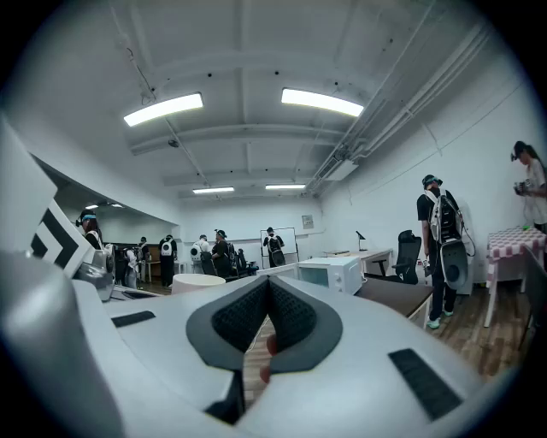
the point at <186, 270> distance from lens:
413 cm
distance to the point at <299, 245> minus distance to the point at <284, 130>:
233 cm
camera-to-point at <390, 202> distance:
224 cm
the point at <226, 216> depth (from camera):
481 cm
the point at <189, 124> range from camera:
204 cm
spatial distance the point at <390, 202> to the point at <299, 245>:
337 cm
